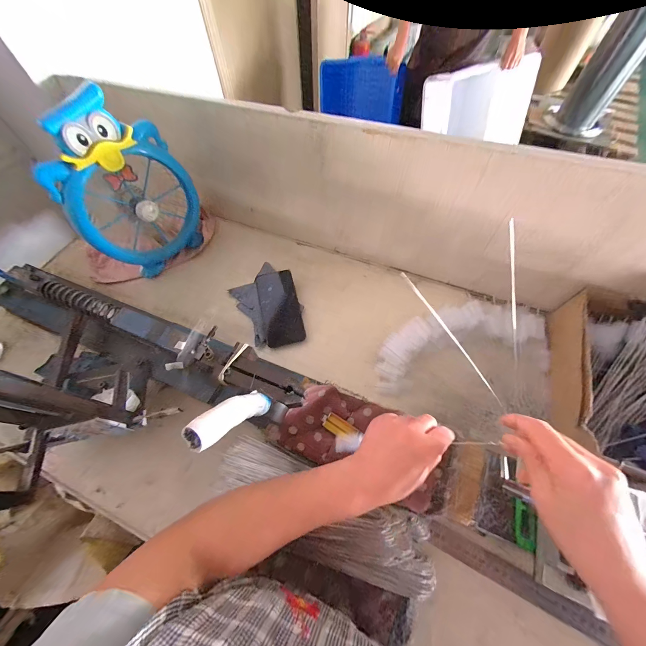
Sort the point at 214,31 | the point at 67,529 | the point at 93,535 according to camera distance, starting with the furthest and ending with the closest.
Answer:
the point at 214,31 → the point at 67,529 → the point at 93,535

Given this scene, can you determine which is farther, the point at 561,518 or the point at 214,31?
the point at 214,31

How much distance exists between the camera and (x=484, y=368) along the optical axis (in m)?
0.484

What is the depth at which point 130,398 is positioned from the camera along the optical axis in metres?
0.401

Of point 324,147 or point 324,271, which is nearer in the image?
point 324,147

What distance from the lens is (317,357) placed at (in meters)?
0.539

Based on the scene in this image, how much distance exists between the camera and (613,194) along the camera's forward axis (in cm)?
36.0

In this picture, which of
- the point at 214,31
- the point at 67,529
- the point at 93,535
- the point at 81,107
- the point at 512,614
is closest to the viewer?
the point at 512,614

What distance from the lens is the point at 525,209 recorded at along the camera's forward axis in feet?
1.373

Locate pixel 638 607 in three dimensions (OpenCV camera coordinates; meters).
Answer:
(0.211, 0.190, 0.183)

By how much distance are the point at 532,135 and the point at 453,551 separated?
9.198 feet

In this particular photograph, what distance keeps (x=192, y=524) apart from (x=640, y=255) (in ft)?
2.259

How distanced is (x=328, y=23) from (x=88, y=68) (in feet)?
5.811

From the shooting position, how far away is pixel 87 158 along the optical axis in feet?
1.366

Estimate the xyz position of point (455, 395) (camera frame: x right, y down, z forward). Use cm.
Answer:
(22.8, 12.5, 47.3)

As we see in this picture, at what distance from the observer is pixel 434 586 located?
1.136 feet

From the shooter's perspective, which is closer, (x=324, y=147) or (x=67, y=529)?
(x=324, y=147)

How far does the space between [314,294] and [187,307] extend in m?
0.273

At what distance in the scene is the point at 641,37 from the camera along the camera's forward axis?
1534mm

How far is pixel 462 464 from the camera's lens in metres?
0.379

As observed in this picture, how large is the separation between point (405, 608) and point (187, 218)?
2.581 feet

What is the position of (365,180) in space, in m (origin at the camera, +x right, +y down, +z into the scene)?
(0.076, -0.255, 0.492)

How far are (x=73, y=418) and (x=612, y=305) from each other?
819mm
